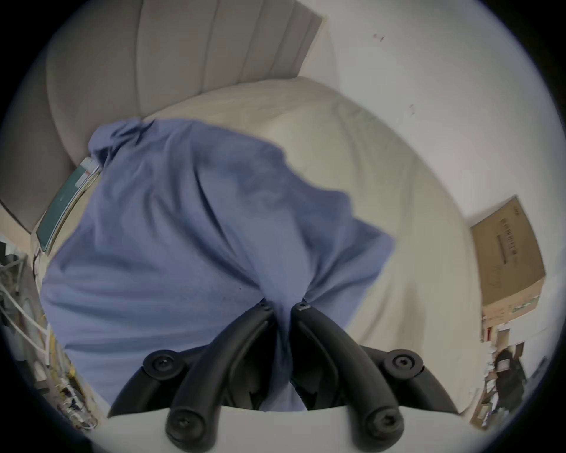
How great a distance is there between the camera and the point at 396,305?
204mm

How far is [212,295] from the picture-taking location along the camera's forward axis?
0.437 ft

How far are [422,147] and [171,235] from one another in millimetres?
1084

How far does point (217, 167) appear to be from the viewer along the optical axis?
19.0cm

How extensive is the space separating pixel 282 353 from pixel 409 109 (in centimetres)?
102.1

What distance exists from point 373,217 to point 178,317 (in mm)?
306

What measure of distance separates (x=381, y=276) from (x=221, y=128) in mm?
339

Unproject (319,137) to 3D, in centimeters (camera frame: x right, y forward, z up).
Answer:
(7.6, 31.9, 19.0)

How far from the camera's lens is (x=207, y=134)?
0.21 meters

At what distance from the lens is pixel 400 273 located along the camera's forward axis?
0.23 metres

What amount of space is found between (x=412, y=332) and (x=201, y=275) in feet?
1.08

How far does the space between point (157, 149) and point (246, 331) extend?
0.809ft

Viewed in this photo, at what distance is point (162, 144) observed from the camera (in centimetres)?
18.1

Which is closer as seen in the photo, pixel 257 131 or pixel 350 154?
pixel 257 131

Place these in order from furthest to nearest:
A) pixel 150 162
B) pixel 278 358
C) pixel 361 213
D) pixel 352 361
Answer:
pixel 361 213, pixel 150 162, pixel 278 358, pixel 352 361

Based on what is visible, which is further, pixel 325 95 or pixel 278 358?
pixel 325 95

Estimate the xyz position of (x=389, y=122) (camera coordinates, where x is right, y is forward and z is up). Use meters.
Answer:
(0.552, 0.649, 0.549)

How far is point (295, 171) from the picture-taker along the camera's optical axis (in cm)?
24.3

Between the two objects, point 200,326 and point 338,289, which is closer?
point 200,326

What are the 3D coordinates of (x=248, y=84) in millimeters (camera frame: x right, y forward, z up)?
(-105, 379, 431)

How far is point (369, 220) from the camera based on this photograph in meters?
0.26

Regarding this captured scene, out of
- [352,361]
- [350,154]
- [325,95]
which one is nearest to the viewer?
[352,361]

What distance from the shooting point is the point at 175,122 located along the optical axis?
20.1 centimetres
